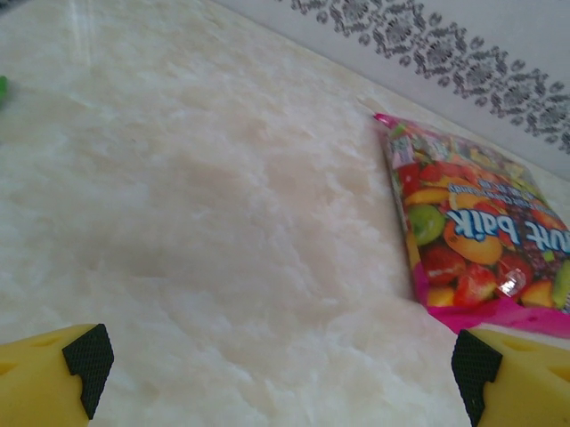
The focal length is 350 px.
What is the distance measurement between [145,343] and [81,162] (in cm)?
14.3

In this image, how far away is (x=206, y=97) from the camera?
34.1 cm

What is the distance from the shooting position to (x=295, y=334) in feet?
0.796

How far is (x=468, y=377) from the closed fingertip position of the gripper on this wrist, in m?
0.048

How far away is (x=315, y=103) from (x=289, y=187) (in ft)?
0.449

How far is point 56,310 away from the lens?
19.9 centimetres

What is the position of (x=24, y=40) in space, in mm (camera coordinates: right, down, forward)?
(-220, -152, 299)

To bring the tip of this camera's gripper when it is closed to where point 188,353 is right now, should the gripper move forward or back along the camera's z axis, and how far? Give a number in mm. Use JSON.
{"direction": "forward", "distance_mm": 118}

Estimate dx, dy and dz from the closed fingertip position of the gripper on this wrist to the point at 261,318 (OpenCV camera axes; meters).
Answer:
(-0.013, 0.036, 0.147)

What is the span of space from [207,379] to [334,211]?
0.581 ft

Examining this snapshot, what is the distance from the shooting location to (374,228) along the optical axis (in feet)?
1.067

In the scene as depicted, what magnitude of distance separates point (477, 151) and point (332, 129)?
16.7 centimetres

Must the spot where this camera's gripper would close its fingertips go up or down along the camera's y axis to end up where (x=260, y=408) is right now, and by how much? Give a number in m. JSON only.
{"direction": "down", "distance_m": 0.082}

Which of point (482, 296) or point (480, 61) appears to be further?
point (480, 61)

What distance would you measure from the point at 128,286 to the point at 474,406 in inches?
7.76

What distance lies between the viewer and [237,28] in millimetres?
430

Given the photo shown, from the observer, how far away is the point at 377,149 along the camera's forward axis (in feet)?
1.294

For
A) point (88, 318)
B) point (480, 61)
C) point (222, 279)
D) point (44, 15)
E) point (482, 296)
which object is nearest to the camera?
point (88, 318)

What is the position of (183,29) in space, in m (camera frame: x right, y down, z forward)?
(-0.107, -0.209, 0.388)

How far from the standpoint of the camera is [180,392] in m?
0.199

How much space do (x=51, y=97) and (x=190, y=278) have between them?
0.188 metres

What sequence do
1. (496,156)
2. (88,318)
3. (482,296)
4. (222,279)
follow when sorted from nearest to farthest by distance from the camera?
(88,318) → (222,279) → (482,296) → (496,156)

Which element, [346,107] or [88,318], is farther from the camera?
[346,107]

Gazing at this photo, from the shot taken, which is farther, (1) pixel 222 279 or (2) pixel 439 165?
(2) pixel 439 165

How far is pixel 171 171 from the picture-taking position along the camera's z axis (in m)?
0.280

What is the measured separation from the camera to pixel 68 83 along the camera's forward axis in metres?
0.291

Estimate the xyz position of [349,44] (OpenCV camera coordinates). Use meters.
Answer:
(0.091, -0.224, 0.451)
